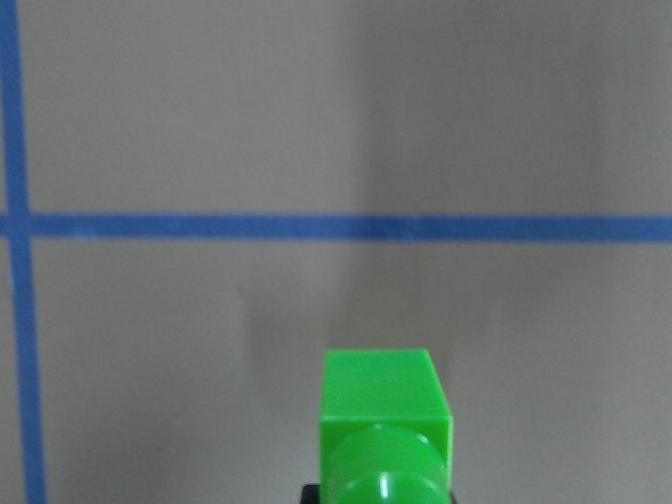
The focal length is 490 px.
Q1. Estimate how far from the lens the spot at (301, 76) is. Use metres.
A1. 0.206 metres

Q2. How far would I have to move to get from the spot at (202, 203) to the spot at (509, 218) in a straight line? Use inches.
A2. 5.2 inches

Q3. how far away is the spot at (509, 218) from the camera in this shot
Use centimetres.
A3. 20.4 centimetres

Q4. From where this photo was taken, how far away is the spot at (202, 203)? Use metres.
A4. 0.213 metres

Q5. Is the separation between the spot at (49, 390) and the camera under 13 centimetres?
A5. No

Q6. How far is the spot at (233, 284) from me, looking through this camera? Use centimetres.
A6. 21.5 centimetres

